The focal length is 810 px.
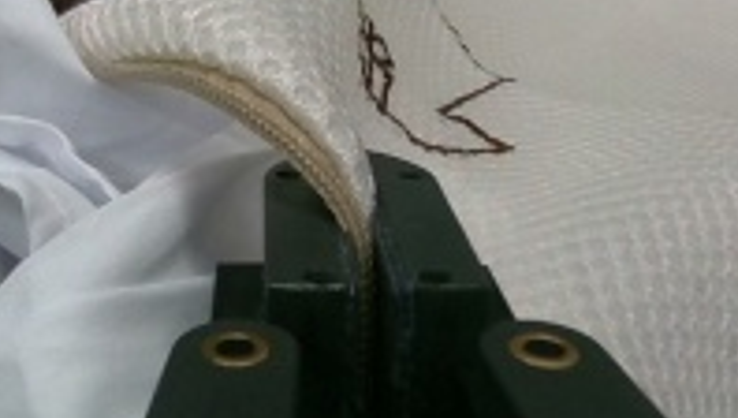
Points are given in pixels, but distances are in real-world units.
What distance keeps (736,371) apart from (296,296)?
14.2 centimetres

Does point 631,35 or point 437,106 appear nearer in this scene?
point 437,106

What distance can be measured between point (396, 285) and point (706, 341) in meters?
0.132

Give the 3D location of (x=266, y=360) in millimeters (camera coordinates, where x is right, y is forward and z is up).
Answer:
(-9, 72, -13)

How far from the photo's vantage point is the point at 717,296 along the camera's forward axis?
196 mm

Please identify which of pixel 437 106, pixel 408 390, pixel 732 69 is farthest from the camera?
pixel 732 69

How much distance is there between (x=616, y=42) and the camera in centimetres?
29.6

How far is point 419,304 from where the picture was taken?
0.267 ft

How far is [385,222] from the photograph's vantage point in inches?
3.77

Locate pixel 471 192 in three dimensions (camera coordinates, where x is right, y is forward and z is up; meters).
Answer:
(0.027, 0.225, 0.005)

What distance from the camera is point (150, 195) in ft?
0.384

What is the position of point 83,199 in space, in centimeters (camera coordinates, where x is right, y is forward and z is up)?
(-4.7, 13.0, 0.2)

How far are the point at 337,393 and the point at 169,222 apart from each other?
0.043m

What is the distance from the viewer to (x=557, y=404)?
0.068 m

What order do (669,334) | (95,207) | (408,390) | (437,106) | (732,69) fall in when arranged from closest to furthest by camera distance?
(408,390) < (95,207) < (669,334) < (437,106) < (732,69)

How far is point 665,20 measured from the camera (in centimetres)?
30.6

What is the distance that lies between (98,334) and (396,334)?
3.7cm

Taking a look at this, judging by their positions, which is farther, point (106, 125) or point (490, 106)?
point (490, 106)

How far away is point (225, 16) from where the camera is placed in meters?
0.122

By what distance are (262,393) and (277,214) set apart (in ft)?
0.101

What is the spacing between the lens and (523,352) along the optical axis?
2.98 inches

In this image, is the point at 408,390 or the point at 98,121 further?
the point at 98,121
